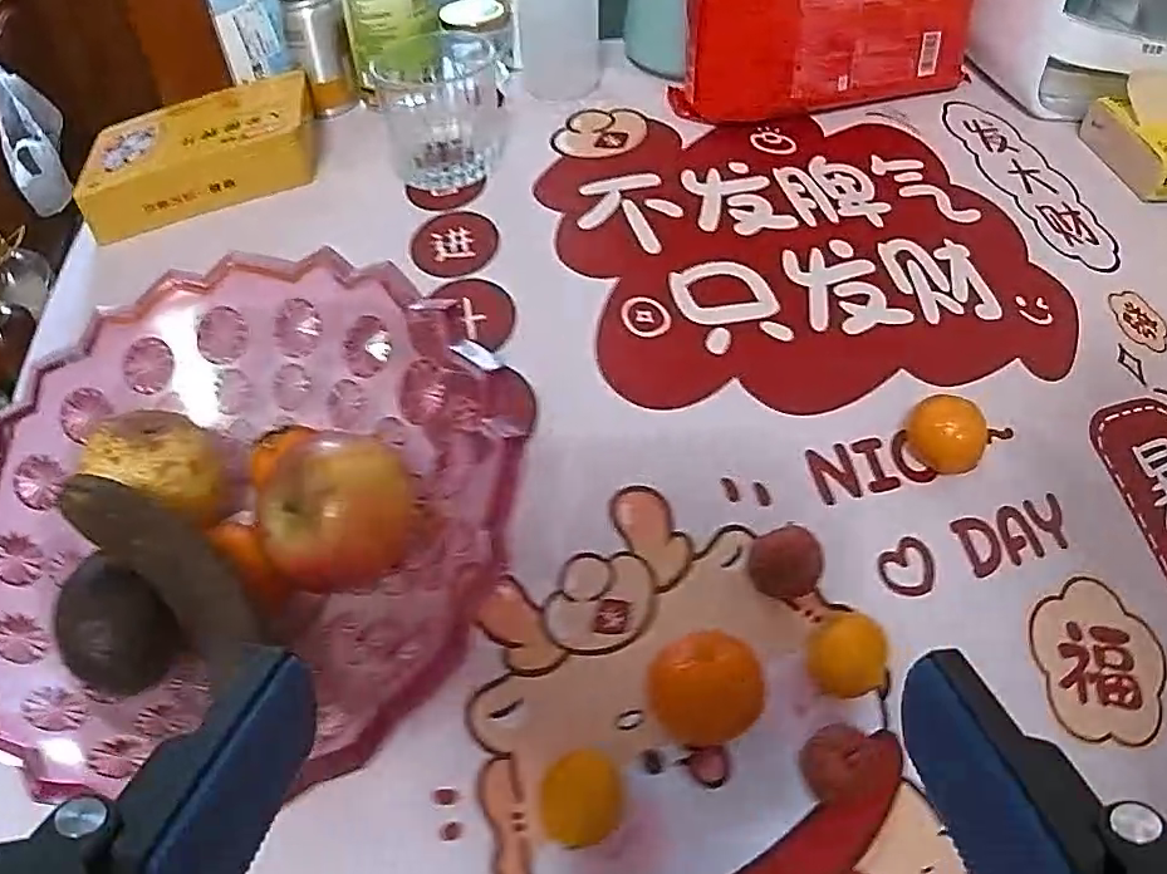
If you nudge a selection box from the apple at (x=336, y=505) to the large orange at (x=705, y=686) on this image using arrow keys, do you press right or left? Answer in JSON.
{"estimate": "right"}
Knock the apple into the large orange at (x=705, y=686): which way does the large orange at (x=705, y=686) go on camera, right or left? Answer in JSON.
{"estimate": "right"}
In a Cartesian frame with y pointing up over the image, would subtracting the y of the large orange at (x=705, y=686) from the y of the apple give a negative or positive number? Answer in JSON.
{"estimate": "positive"}
